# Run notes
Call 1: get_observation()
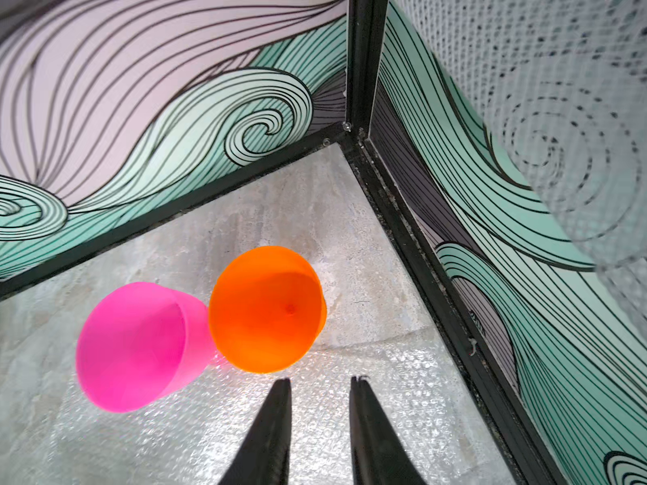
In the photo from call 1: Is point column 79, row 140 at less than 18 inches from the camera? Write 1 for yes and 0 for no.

1

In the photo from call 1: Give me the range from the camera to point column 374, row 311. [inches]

14.0

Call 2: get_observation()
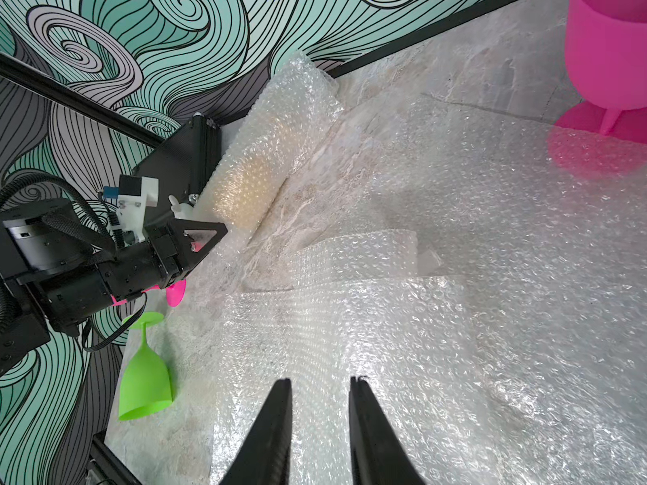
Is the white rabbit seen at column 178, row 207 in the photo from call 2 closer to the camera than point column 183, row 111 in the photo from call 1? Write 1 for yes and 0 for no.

0

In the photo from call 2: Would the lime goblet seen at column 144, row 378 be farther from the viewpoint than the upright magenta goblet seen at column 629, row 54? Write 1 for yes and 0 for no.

1

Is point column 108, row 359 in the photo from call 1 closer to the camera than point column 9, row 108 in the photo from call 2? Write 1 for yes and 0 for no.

1

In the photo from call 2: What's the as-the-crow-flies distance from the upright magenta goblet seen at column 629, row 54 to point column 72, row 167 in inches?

36.4

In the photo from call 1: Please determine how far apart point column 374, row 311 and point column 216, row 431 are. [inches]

9.2

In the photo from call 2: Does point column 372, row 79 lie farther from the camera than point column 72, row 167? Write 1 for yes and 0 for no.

0

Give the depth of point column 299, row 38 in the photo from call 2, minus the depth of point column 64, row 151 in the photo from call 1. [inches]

6.0

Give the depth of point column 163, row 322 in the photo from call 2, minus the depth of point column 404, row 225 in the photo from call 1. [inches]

5.9

